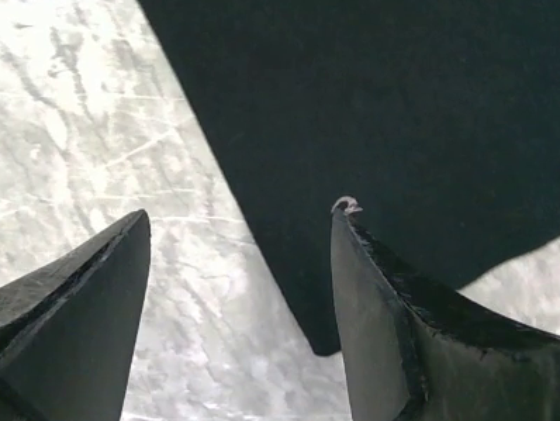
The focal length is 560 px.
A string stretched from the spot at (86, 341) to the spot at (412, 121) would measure 161mm.
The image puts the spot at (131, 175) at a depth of 218mm.
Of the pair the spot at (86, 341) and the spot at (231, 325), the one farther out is the spot at (231, 325).
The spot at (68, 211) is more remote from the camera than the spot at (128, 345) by 92mm.
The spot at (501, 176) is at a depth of 229mm.
